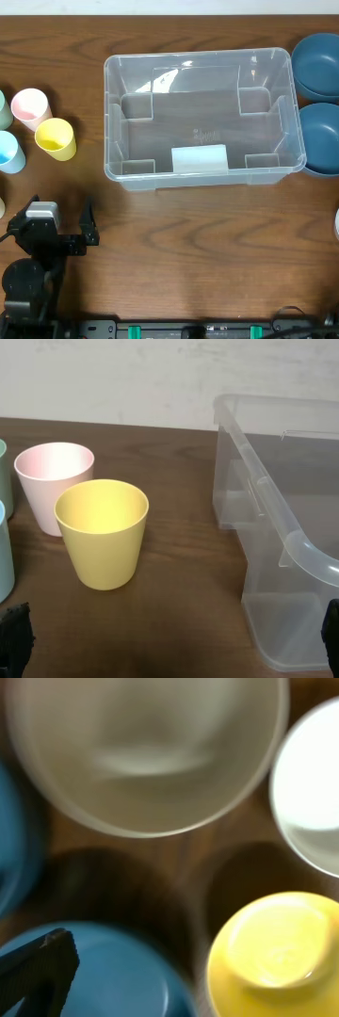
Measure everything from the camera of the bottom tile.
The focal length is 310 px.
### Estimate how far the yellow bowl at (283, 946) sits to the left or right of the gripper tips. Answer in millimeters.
right: 59 mm

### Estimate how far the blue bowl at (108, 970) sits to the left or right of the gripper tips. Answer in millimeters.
left: 88 mm

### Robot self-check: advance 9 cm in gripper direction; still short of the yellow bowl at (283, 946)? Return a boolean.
true

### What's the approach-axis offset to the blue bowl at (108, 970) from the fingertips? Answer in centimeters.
12.2 cm

